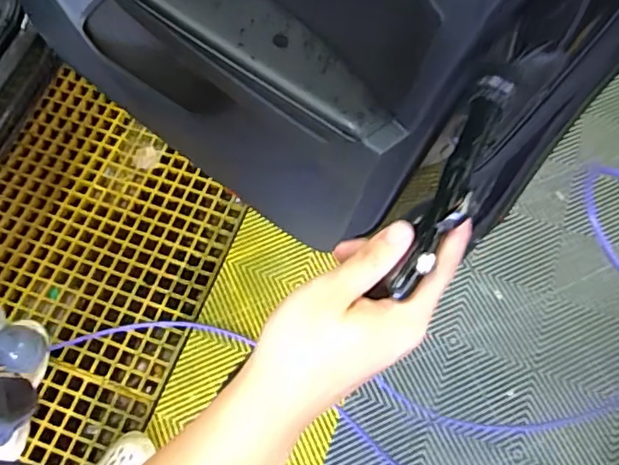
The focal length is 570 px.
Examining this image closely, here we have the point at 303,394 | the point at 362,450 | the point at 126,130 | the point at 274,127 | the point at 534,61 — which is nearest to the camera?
the point at 303,394

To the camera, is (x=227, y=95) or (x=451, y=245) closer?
(x=451, y=245)

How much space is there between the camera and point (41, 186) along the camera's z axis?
1.530 metres

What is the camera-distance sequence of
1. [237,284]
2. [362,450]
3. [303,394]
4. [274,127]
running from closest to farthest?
[303,394]
[274,127]
[362,450]
[237,284]

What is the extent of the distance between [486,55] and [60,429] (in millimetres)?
1215

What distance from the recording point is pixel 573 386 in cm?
134.9

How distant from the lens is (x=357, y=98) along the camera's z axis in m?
0.594

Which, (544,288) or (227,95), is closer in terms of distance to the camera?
(227,95)

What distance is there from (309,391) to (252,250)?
1.159 meters

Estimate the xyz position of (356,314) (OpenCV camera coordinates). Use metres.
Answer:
(0.026, 0.046, 0.318)

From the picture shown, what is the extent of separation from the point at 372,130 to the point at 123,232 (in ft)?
3.475

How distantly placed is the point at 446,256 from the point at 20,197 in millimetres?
1451

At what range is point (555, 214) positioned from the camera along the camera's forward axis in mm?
1544

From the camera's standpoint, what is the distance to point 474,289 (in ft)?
4.708

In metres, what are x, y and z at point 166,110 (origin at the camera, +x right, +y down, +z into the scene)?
(-0.231, -0.197, 0.927)

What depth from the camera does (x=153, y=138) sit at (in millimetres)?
1612

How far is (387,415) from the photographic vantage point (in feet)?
4.240

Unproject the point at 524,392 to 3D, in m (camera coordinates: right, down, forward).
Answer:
(0.500, 0.373, 1.333)

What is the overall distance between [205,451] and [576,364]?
1.298 metres

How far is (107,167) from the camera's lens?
61.79 inches

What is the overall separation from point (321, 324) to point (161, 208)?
125.9 centimetres

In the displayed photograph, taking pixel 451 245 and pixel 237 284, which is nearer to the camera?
pixel 451 245

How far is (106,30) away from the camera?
0.975 meters
